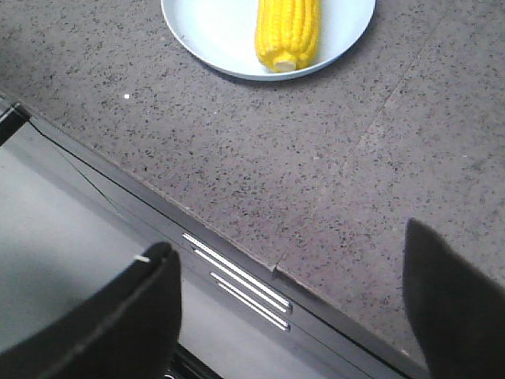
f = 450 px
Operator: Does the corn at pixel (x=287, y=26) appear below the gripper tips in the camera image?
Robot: No.
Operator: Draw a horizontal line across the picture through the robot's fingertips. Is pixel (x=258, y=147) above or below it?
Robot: Above.
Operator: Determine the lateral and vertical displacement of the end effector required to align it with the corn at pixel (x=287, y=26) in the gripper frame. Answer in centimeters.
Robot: 0.4 centimeters to the left, 3.7 centimeters up.
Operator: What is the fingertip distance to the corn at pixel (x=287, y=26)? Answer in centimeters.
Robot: About 25.6 centimeters.
